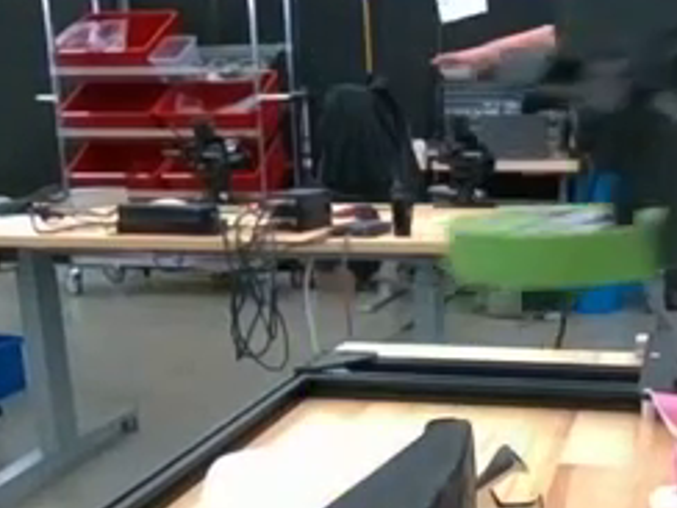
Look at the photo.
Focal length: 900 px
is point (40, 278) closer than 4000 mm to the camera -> Yes
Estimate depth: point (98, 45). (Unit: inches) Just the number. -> 224.3
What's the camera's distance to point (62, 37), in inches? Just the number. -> 224.9
